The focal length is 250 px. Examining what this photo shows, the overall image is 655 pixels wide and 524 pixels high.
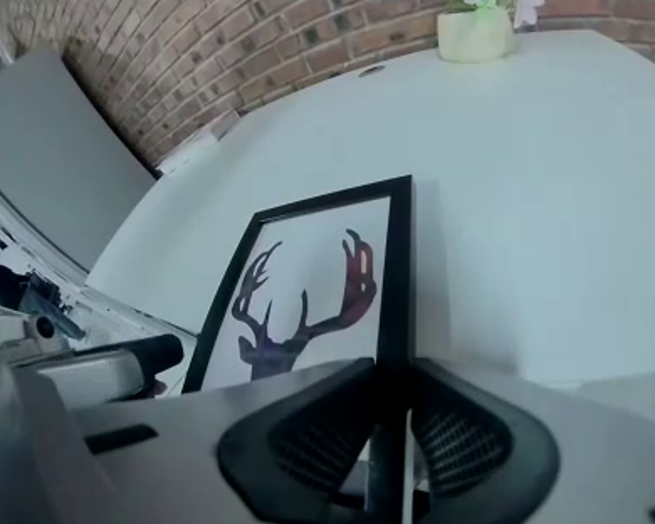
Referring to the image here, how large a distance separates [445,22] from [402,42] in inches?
8.24

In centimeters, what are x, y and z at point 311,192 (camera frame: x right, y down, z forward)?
(-1.8, -7.1, 25.7)

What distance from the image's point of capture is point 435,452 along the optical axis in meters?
0.082

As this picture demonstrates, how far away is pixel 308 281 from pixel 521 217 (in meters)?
0.143

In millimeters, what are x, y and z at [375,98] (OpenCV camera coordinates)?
(62, -249, 333)

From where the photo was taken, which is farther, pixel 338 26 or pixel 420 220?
pixel 338 26

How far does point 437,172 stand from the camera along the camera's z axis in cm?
18.3

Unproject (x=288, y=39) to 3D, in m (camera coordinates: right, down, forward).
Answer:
(-0.129, -0.534, 0.499)

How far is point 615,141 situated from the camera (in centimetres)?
10.4

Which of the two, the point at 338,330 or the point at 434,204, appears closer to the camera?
the point at 338,330

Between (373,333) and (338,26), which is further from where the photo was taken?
(338,26)

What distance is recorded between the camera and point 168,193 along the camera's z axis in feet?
1.878

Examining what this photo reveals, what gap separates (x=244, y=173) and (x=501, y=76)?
0.394 metres

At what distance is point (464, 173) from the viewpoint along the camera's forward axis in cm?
16.7

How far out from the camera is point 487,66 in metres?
0.250

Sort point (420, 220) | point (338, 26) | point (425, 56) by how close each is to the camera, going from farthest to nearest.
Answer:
1. point (338, 26)
2. point (425, 56)
3. point (420, 220)

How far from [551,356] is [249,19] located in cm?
81.3

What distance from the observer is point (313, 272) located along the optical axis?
0.546 ft

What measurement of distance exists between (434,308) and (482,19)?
39.6 cm

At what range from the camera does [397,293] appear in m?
0.132

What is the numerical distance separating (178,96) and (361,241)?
96.1cm

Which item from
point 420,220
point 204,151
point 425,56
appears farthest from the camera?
point 204,151

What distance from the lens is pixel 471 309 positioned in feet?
0.388
